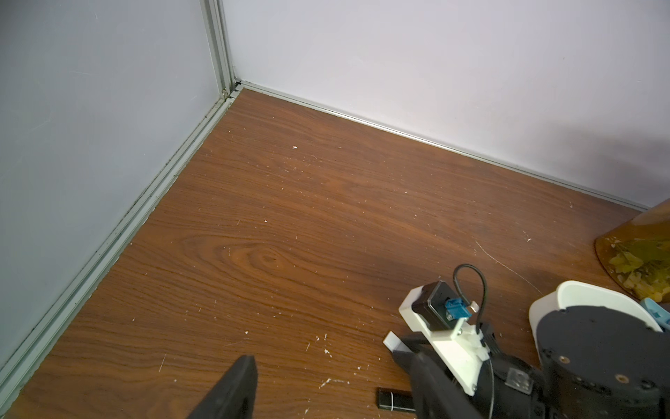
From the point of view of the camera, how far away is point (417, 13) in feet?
1.390

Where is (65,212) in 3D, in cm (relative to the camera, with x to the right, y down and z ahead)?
(-33.8, -1.4, 29.3)

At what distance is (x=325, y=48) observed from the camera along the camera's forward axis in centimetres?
49.6

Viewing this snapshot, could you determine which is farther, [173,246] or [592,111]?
[592,111]

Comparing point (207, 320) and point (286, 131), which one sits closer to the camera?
point (207, 320)

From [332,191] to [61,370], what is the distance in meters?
0.388

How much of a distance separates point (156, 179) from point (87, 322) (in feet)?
0.741

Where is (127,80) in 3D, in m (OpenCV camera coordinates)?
(-0.298, -0.194, 0.338)

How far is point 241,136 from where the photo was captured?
0.456m

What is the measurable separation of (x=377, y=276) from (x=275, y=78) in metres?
0.493

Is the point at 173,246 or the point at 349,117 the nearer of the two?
the point at 173,246

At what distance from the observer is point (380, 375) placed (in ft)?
0.969

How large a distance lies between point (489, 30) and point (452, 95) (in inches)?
4.47

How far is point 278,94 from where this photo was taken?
1.849 feet

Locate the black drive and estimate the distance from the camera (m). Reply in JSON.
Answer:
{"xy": [393, 398], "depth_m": 0.280}

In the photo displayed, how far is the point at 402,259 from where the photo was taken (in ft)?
1.259

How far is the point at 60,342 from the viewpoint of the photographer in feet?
0.832

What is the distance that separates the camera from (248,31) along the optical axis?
500 millimetres
